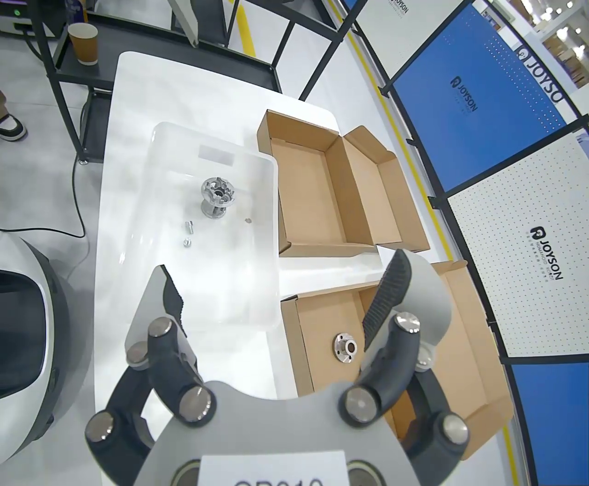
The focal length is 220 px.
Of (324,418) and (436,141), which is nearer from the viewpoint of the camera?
(324,418)

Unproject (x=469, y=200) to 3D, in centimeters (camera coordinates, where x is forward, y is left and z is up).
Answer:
(194.4, -164.3, 35.9)

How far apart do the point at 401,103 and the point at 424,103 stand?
275 millimetres

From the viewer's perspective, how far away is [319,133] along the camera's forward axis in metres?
0.566

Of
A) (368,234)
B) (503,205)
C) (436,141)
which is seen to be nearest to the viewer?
(368,234)

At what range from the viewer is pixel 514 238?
1.685m

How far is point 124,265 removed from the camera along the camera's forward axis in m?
0.317

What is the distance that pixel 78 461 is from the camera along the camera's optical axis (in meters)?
0.687

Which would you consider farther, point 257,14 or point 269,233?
point 257,14

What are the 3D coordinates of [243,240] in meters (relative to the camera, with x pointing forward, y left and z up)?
(0.414, 0.086, -0.004)

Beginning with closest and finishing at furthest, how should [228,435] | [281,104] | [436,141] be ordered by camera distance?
[228,435]
[281,104]
[436,141]

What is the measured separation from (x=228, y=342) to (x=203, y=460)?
1.072 ft

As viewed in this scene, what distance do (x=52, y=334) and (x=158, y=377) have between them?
0.723 metres

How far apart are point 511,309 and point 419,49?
2.616 m

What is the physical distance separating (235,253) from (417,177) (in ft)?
7.418

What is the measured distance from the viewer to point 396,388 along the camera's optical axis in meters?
0.062

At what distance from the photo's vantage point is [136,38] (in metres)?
0.754

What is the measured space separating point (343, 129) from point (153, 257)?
1.764 m

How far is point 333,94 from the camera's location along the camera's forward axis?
1849 millimetres

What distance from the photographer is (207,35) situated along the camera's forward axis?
1.386 m

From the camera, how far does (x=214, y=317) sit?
349mm

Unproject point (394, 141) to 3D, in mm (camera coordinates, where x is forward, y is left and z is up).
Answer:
(2095, -1016, 945)

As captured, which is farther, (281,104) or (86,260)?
(86,260)
